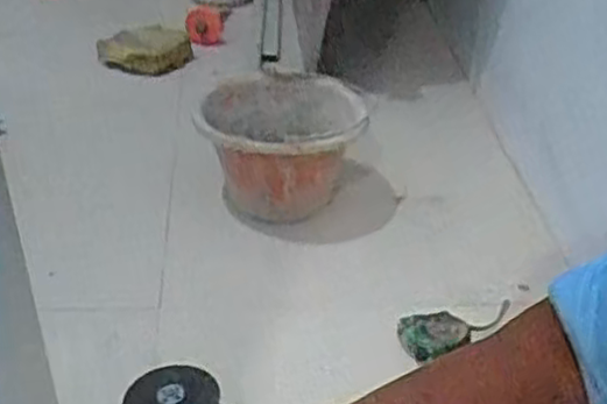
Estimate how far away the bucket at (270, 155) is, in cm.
126.7
